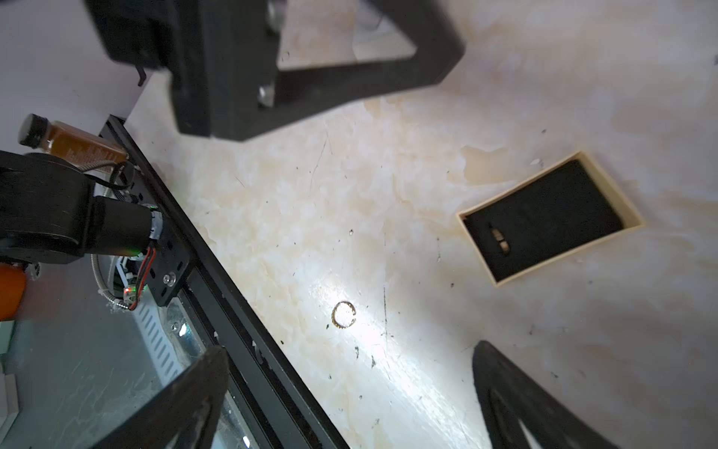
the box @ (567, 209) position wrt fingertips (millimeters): 129 right, then 24 up, then 74 forward
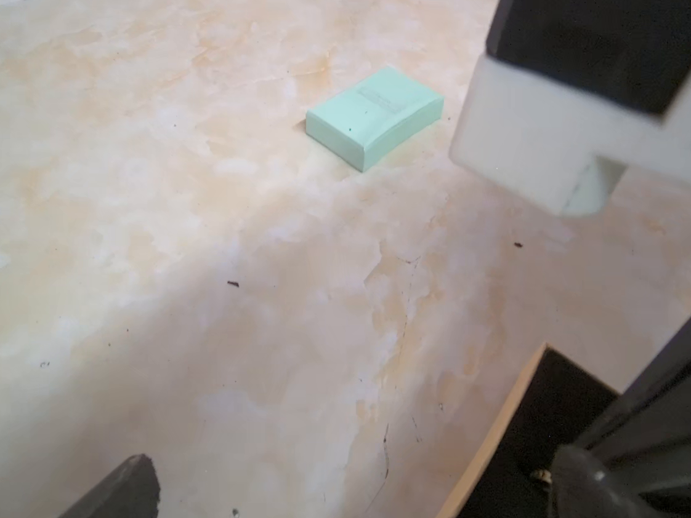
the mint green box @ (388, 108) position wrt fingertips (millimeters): 24 right, then 41 up, then 211 forward
